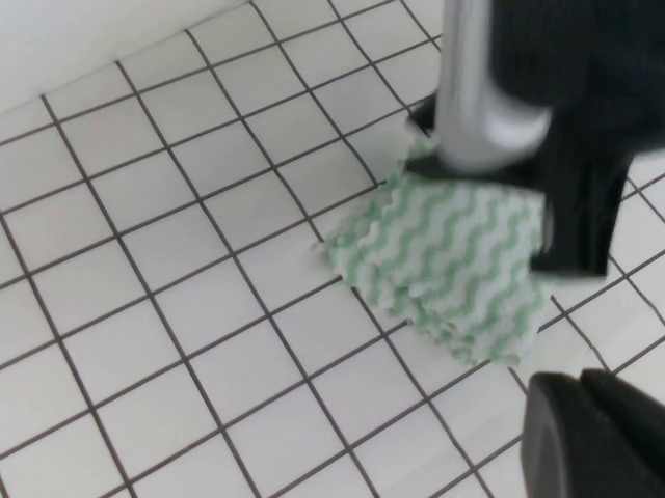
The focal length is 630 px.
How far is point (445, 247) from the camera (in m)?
0.36
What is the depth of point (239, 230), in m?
0.35
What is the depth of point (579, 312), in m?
0.35
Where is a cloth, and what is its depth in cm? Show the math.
Location: (434, 253)
Opposite edges: (327, 246), (547, 286)
Size in pixels = √((547 − 327)² + (286 − 246)²) = 224 px
Actual size ≈ 12.6 cm
Depth = focal length × actual size / size in pixels = 630 × 12.6 / 224 = 35.4 cm
